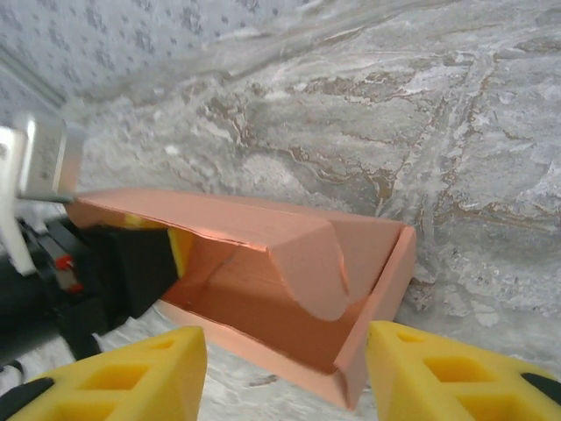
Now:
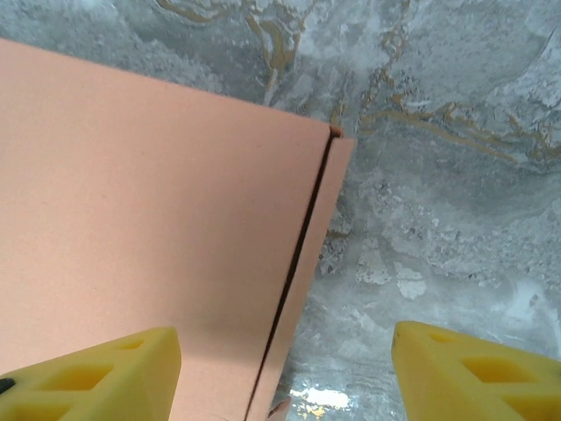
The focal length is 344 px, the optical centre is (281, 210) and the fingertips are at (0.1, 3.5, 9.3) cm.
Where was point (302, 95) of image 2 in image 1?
[397, 208]
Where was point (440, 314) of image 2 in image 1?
[516, 338]
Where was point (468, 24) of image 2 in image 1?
[494, 163]
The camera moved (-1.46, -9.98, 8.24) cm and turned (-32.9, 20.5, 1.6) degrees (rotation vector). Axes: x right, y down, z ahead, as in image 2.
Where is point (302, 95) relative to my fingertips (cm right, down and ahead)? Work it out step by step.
Same point in image 1: (397, 208)
Lens distortion: small
Corrected for the turn = (397, 208) rotated by (32.9, -20.5, -1.6) degrees = (272, -13)
Shift in y = -13 − 95 = -108 px
Pixels from centre = -13 − 210 = -223 px
Depth = (focal length × move down − pixels from centre × move ahead) / shift = (344 × (-9.98) − (-223) × 8.24) / (-108) = (-3433.12 − (-1837.52)) / (-108) = -1595.6 / (-108) = 14.8 cm
Right of the camera = (x − centre x) × depth / focal length = (302 − 281) × 14.8 / 344 = 0.9 cm
Down from the camera = (y − centre y) × depth / focal length = (95 − 210) × 14.8 / 344 = -4.9 cm
Offset = (right, down, depth) − fingertips = (0.9, -4.9, 14.8) − (0.1, 3.5, 9.3) = (0.8, -8.4, 5.5) cm
Between the fingers? no
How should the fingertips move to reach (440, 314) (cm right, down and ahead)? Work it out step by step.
Same point in image 1: (516, 338)
Lens distortion: small
Corrected for the turn = (516, 338) rotated by (32.9, -20.5, -1.6) degrees = (360, 124)
Shift in y = 124 − 314 = -190 px
Pixels from centre = 124 − 210 = -86 px
Depth = (focal length × move down − pixels from centre × move ahead) / shift = (344 × (-9.98) − (-86) × 8.24) / (-190) = (-3433.12 − (-708.64)) / (-190) = -2724.48 / (-190) = 14.3 cm
Right of the camera = (x − centre x) × depth / focal length = (440 − 281) × 14.3 / 344 = 6.6 cm
Down from the camera = (y − centre y) × depth / focal length = (314 − 210) × 14.3 / 344 = 4.3 cm
Offset = (right, down, depth) − fingertips = (6.6, 4.3, 14.3) − (0.1, 3.5, 9.3) = (6.5, 0.8, 5.0) cm
Between the fingers? no
